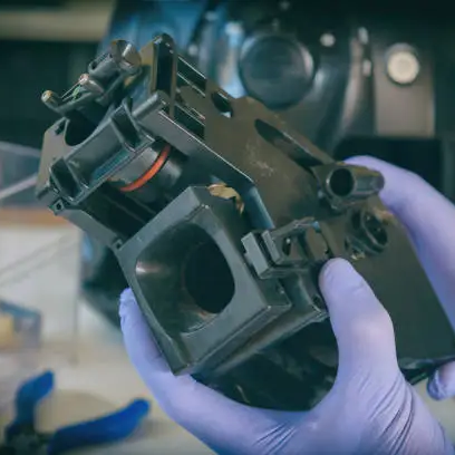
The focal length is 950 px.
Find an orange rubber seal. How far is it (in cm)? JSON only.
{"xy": [148, 171], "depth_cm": 45.5}
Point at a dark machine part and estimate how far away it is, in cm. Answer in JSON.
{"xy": [228, 225], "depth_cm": 45.0}
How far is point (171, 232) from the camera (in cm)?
45.9
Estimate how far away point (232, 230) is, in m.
0.450
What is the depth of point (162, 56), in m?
0.444
